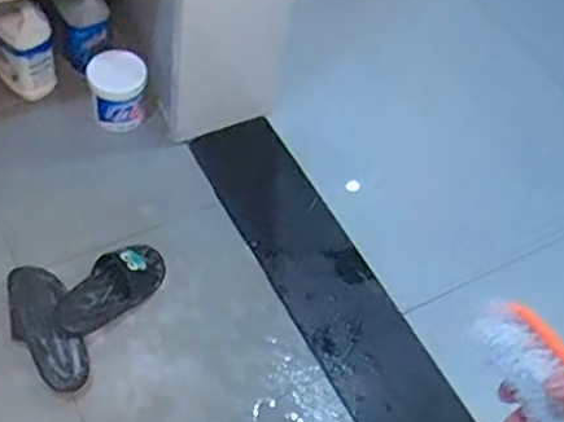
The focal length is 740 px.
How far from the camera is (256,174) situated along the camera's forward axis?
1.47 metres

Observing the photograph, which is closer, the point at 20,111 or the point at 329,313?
the point at 329,313

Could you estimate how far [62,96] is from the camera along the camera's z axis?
1474 mm

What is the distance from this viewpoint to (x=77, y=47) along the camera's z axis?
1438 mm

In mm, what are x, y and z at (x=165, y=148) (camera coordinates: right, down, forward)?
(-229, -123, 1458)

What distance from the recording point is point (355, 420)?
1229mm

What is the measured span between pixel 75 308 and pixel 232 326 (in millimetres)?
270

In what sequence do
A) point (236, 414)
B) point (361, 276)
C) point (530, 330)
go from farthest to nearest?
point (361, 276) → point (236, 414) → point (530, 330)

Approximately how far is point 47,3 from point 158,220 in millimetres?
465

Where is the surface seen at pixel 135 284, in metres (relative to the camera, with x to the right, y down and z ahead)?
(-0.250, 0.125, 1.265)

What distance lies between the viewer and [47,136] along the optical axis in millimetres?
1507

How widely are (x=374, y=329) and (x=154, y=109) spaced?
0.60m

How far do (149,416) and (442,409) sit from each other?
0.49 m

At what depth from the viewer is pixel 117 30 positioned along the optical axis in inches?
55.79

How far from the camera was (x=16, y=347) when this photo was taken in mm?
1200

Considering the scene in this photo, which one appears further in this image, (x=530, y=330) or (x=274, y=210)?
(x=274, y=210)

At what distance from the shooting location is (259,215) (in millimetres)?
1420

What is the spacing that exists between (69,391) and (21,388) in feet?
0.30

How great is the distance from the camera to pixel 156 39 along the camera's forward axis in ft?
4.47

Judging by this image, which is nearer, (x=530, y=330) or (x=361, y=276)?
(x=530, y=330)

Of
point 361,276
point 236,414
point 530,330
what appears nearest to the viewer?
point 530,330

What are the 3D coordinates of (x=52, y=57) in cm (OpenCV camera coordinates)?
(-44.4, -29.7, 143.6)

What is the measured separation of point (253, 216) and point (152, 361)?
352mm
